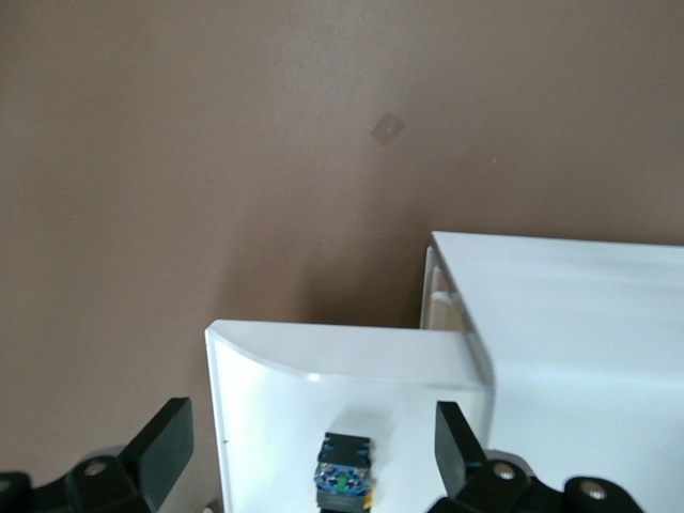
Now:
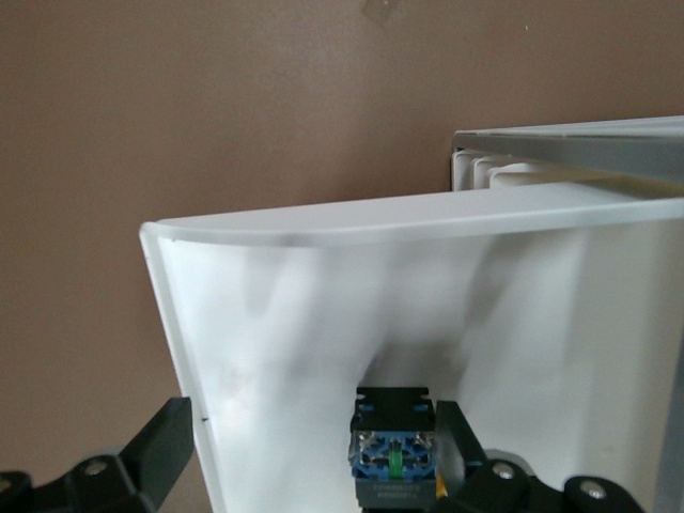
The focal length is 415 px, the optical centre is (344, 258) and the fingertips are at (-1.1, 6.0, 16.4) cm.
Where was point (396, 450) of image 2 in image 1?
[342, 476]
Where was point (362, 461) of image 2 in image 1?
[322, 480]
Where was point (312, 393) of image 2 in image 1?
[296, 432]
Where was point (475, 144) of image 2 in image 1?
[438, 257]
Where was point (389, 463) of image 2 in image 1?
[338, 483]
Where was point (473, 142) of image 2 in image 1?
[438, 254]
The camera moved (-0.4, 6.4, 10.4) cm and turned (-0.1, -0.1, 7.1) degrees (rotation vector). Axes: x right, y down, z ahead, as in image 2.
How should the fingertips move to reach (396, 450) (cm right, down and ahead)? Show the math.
In image 1: (342, 476)
Lens distortion: small, but the point shifts too little to triangulate reliably
Depth by eye ≈ 16.0 cm
Right of the camera = (x − centre x) × depth / focal length = (396 − 344) × 16.0 / 415 = 2.0 cm
Down from the camera = (y − centre y) × depth / focal length = (450 − 258) × 16.0 / 415 = 7.4 cm
From the fingertips = (right, down, depth) − fingertips = (2.0, 7.4, 16.0) − (-1.1, 6.0, 16.4) = (3.1, 1.4, -0.4) cm
Between the fingers? maybe
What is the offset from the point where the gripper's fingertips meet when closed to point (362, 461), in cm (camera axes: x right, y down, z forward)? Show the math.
In image 1: (322, 480)
Lens distortion: small, but the point shifts too little to triangulate reliably
Depth by eye ≈ 16.3 cm
Right of the camera = (x − centre x) × depth / focal length = (362 − 344) × 16.3 / 415 = 0.7 cm
Down from the camera = (y − centre y) × depth / focal length = (461 − 258) × 16.3 / 415 = 8.0 cm
From the fingertips = (right, down, depth) − fingertips = (0.7, 8.0, 16.3) − (-1.1, 6.0, 16.4) = (1.8, 2.0, -0.1) cm
Between the fingers? no
